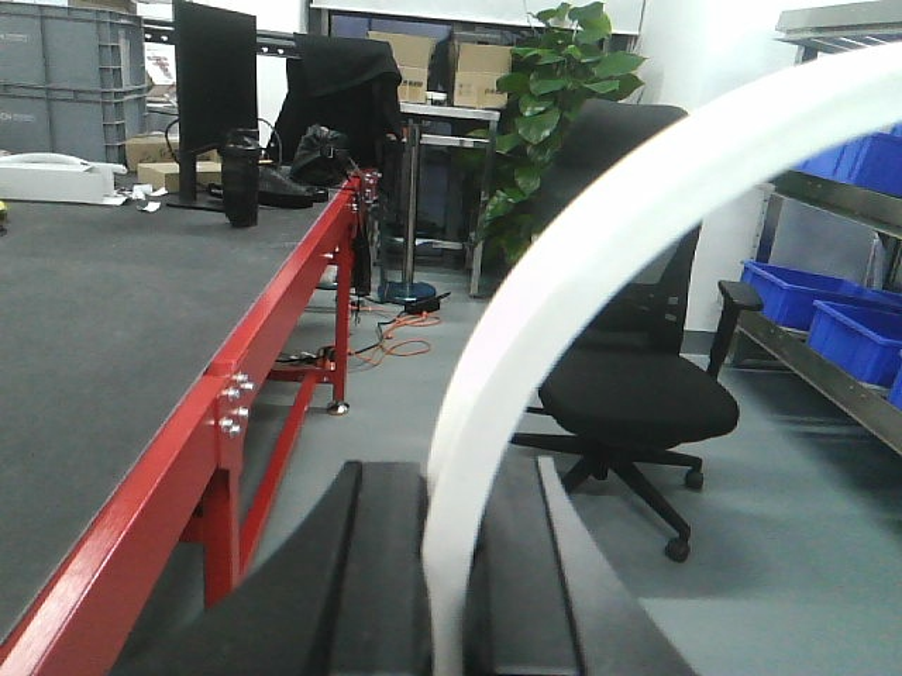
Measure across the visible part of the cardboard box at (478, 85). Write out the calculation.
Real span ~ 26.4 cm
Endpoints: (477, 107), (482, 46)
Apparent span = sqrt((482 - 477)**2 + (107 - 46)**2) = 61 px
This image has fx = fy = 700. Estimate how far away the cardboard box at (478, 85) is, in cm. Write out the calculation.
Depth = focal length * real span / apparent span = 700 * 26.4 / 61 = 303.0 cm
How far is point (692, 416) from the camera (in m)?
1.671
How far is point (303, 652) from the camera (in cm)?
6.6
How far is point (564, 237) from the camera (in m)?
0.081
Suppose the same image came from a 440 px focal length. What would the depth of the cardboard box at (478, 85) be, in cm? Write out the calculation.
Depth = focal length * real span / apparent span = 440 * 26.4 / 61 = 190.4 cm
